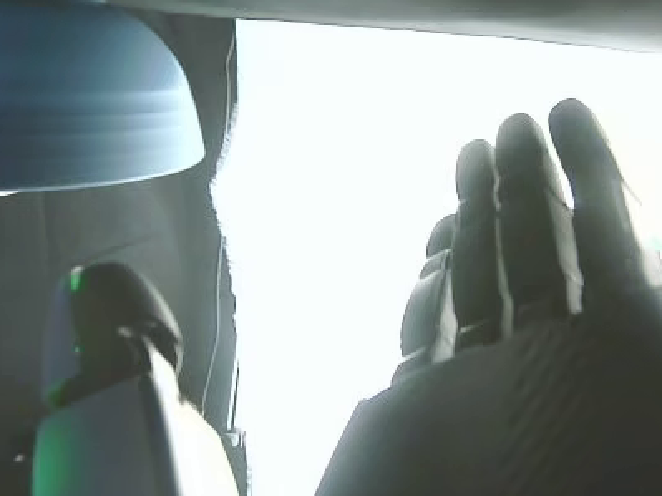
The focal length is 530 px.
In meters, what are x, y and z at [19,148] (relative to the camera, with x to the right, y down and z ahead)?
(-0.096, -0.031, 0.176)

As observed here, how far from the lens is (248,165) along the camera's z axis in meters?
0.457

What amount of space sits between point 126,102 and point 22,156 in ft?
0.120

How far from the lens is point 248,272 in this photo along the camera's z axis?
0.518 meters

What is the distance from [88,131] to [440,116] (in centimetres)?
19.9

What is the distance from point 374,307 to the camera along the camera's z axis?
42.3 cm

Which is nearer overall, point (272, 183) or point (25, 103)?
point (25, 103)

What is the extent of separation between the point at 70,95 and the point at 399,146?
0.686ft

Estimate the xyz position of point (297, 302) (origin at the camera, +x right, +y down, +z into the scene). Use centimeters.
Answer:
(-2.7, 4.8, 48.6)

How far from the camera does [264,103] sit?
1.363ft

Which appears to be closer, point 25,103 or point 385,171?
point 25,103

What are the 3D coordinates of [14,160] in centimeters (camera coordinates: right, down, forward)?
(-9.8, -2.8, 17.6)

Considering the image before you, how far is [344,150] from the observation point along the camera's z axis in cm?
37.9

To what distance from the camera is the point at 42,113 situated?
17.8cm

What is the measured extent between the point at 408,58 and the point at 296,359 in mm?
315

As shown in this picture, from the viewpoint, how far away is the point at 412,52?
12.14 inches

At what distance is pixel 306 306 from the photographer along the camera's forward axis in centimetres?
48.0

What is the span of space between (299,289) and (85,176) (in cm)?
30.3

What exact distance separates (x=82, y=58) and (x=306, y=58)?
0.209m

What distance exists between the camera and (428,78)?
1.010 feet
